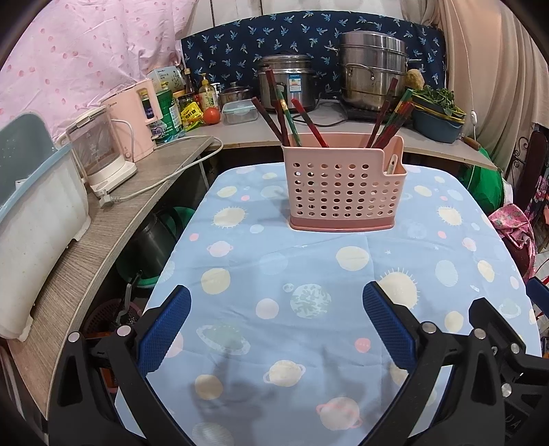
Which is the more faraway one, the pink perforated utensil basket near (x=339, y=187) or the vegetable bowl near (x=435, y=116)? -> The vegetable bowl.
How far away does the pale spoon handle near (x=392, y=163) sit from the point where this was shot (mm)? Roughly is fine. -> ~300 mm.
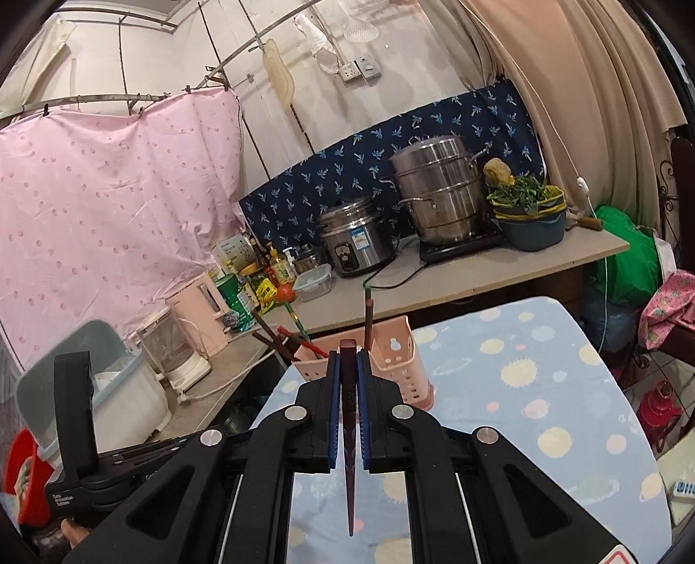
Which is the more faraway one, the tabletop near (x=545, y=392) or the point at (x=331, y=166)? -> The point at (x=331, y=166).
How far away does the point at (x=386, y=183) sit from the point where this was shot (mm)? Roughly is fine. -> ~1117 mm.
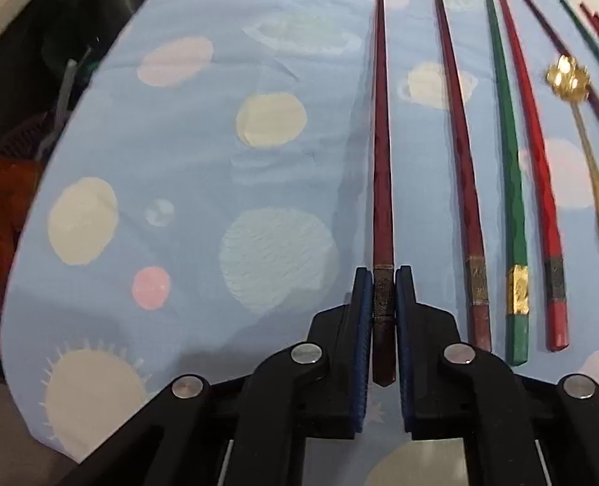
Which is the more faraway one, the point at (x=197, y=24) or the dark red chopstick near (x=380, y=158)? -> The point at (x=197, y=24).
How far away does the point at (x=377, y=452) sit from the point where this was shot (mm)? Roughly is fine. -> ~126 mm.
